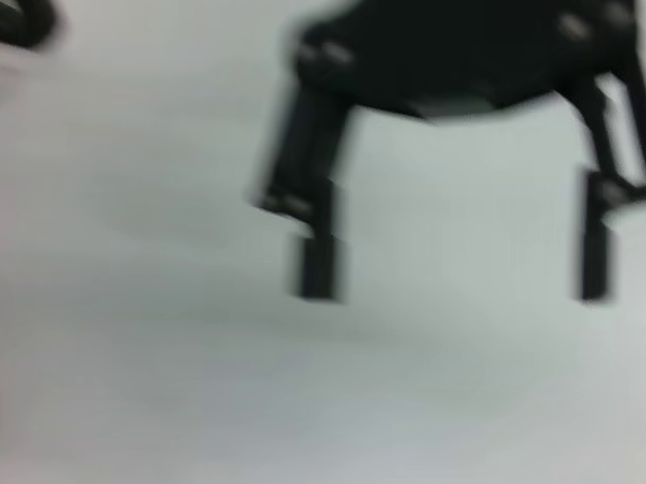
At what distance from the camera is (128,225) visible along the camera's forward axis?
396 mm

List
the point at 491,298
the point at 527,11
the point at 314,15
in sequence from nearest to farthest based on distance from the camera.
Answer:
the point at 527,11 < the point at 491,298 < the point at 314,15

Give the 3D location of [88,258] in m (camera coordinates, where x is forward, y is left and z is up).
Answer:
(0.384, 0.101, -0.007)

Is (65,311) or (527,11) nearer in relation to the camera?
(527,11)

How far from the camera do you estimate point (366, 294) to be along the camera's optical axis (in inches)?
15.07

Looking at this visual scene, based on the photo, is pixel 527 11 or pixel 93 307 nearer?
pixel 527 11

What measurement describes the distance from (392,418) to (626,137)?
0.19 meters

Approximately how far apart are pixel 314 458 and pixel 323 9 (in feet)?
0.83

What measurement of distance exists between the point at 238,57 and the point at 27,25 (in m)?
0.10

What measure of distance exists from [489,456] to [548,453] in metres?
0.02

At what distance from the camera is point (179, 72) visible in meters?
0.45

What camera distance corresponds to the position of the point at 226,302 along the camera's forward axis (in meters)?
0.38

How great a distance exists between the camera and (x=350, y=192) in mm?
415

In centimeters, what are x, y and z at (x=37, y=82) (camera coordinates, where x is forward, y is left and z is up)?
(44.2, 14.1, 7.9)

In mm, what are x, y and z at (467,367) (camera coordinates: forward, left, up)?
(366, -59, -51)

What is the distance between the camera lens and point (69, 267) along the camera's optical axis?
1.248 feet

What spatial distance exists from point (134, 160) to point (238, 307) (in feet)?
0.31

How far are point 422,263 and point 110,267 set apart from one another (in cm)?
13.5

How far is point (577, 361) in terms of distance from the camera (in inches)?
14.61

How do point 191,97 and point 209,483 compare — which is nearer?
point 209,483

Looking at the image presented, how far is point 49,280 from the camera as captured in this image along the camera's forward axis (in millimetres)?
376

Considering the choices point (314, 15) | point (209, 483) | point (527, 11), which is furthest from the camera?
point (314, 15)

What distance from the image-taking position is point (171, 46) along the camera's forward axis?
1.521 ft
